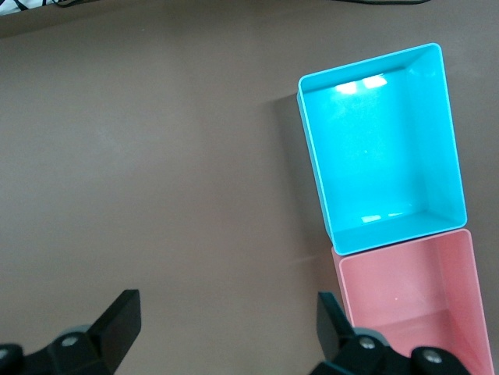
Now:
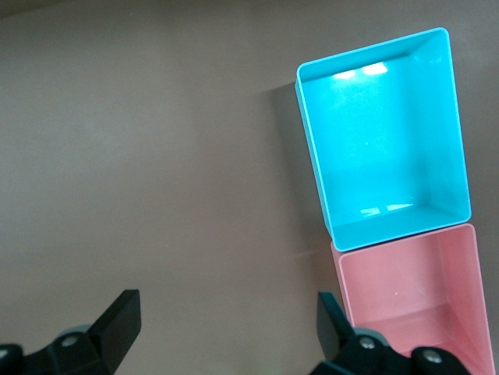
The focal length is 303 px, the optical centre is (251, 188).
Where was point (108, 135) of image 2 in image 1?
[118, 143]
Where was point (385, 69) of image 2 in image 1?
[384, 82]
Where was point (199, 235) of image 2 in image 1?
[204, 240]
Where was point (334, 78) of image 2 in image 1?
[334, 90]
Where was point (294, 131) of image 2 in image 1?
[296, 140]
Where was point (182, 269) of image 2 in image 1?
[186, 273]
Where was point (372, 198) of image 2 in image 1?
[371, 204]
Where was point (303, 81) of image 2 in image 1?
[305, 92]
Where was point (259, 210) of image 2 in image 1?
[262, 216]
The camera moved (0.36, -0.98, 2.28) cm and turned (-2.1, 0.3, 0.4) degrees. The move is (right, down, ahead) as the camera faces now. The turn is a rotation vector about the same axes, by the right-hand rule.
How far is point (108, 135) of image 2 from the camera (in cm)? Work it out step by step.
Match in image 1: (118, 143)
Lens distortion: small
With the camera's turn undone = (118, 143) rotated by (2.1, -0.3, -0.4) degrees = (115, 132)
Shift in x = 115 - 108 = 7 px, too small to triangulate
Estimated depth ≈ 58.8 cm
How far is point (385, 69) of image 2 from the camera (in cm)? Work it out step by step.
Match in image 1: (384, 82)
Lens distortion: small
With the camera's turn undone = (384, 82) rotated by (2.1, -0.3, -0.4) degrees = (383, 69)
Shift in x = 383 - 385 = -2 px, too small to triangulate
Estimated depth ≈ 56.5 cm
